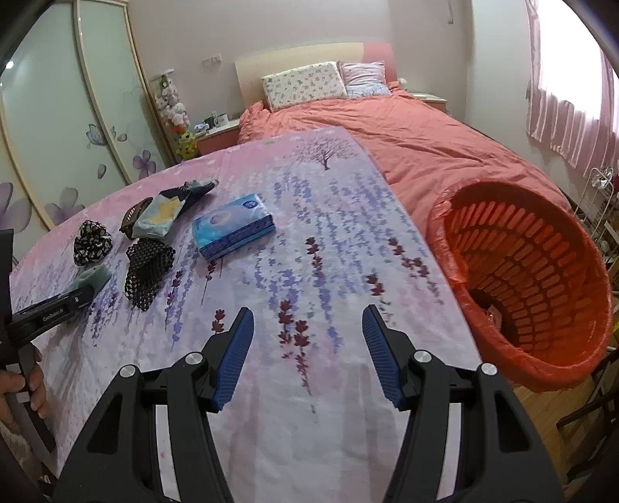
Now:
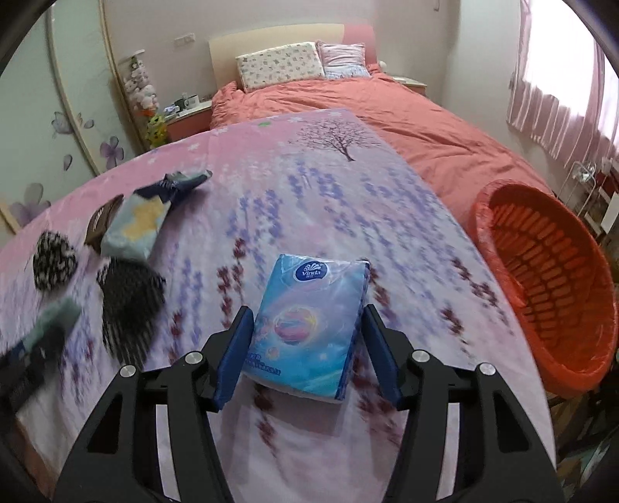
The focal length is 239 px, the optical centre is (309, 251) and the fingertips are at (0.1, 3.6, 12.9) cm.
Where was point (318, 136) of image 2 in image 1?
[308, 151]
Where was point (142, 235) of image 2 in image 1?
[163, 221]
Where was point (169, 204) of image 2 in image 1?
[184, 201]
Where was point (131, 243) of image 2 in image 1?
[154, 226]
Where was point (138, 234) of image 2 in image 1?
[160, 221]
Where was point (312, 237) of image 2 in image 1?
[278, 223]
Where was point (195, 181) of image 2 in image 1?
[206, 187]
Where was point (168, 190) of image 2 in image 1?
[184, 192]
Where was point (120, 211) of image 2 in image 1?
[149, 206]
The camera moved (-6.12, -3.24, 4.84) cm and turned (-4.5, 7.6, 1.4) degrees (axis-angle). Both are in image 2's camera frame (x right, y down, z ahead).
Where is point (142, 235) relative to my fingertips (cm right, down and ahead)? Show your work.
Match in image 1: (163, 221)
Lens distortion: too large to triangulate
Depth ~ 14.6 cm
Right of the camera ~ -12.4 cm
Down from the camera ~ -1.2 cm
Offset = (right, down, depth) - fingertips = (-12.4, -1.2, 14.6) - (0.1, 3.6, 12.9) = (-12.5, -4.8, 1.7) cm
If I closed now, would that point be between the fingertips? no
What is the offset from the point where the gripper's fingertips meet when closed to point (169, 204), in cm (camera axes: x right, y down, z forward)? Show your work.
Match in image 1: (184, 201)
Lens distortion: too large to triangulate
Depth ~ 16.8 cm
Right of the camera ~ -11.5 cm
Down from the camera ~ -3.9 cm
Offset = (right, down, depth) - fingertips = (-11.5, -3.9, 16.8) - (0.1, 3.6, 12.9) = (-11.6, -7.5, 3.9) cm
If I closed now, would that point be between the fingertips? no
